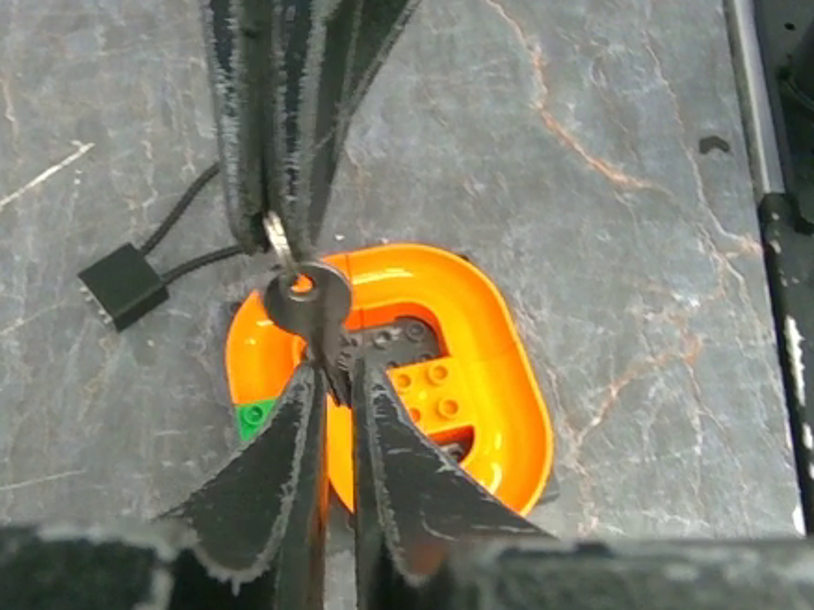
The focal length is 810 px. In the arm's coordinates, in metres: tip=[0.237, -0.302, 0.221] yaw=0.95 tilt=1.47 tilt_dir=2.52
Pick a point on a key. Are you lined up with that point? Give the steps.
Key: at (307, 313)
Spot straight below the gripper: (340, 379)
Gap right in the image: about -0.005 m
Gap up in the image: about 0.003 m
Image right, in the arm's axes = (cos(yaw), sin(yaw)) = (cos(0.95), sin(0.95)) = (0.582, 0.813)
Image up, in the arm's axes = (-sin(yaw), cos(yaw)) = (-0.813, 0.582)
Move = gap right * image right + gap up * image up = -0.005 * (0.582, 0.813) + 0.003 * (-0.813, 0.582) = (-0.005, -0.002) m
Target = tip + move = (0.237, -0.302) + (-0.005, -0.002) = (0.232, -0.304) m
Length of the move = sqrt((-0.005)^2 + (-0.002)^2) = 0.005 m
Lined up (within 0.02 m)? 0.005 < 0.02, so yes
